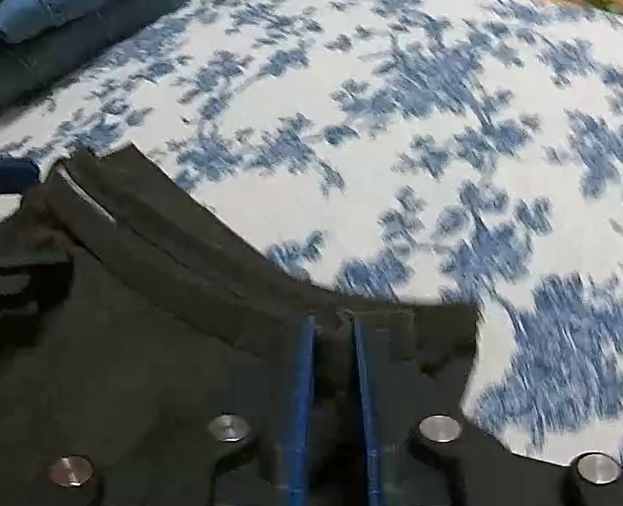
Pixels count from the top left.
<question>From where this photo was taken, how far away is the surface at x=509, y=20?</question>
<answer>292 millimeters</answer>
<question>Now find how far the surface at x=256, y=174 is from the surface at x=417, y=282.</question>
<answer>93 millimeters</answer>
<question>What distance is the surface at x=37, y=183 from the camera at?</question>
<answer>229 millimeters</answer>
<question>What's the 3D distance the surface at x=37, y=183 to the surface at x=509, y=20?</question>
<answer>293 millimeters</answer>
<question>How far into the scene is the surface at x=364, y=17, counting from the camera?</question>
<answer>320 millimeters</answer>
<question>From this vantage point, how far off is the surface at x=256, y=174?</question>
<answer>235 millimeters</answer>
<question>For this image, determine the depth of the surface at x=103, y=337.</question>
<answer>168 millimeters</answer>
